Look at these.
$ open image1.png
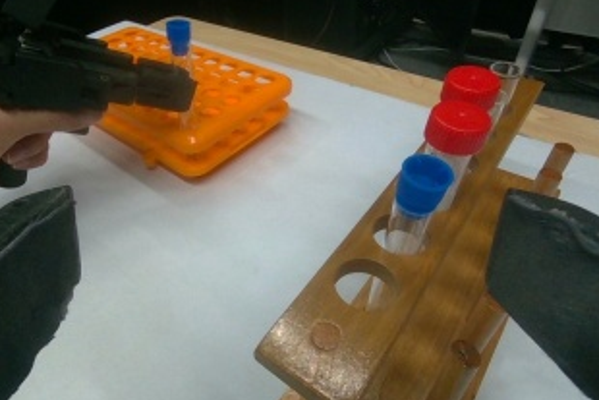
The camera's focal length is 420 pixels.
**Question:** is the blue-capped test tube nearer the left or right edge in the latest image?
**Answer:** Right

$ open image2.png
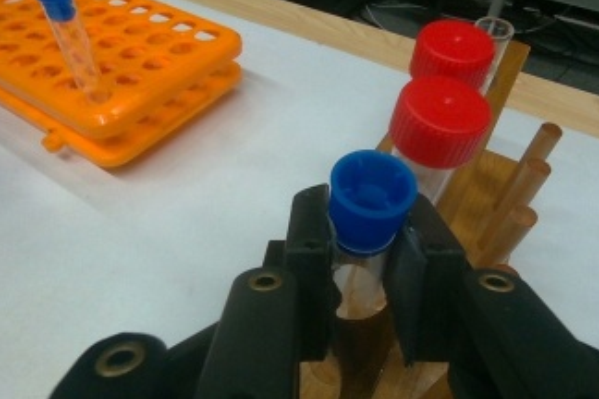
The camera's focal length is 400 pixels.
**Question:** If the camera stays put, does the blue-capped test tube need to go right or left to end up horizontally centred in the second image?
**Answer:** Right

